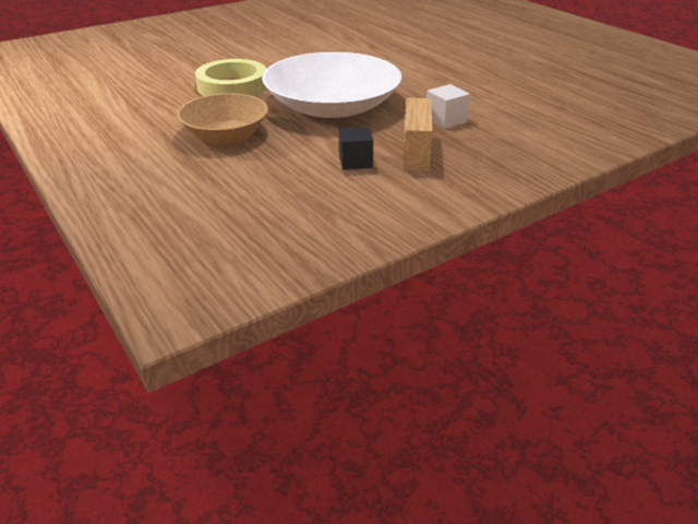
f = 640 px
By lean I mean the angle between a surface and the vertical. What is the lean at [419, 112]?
approx. 90 deg

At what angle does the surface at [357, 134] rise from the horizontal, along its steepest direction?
approx. 0 deg

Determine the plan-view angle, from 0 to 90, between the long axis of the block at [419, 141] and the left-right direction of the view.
approx. 85 deg

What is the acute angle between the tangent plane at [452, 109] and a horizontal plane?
approx. 90 deg

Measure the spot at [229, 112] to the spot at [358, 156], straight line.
approx. 0.215m

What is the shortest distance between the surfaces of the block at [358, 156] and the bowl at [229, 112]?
approx. 0.102m

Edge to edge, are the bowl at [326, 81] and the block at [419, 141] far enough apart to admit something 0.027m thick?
yep

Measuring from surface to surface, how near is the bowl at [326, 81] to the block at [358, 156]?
approx. 0.061m

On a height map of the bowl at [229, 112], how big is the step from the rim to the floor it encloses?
approx. 0.028m

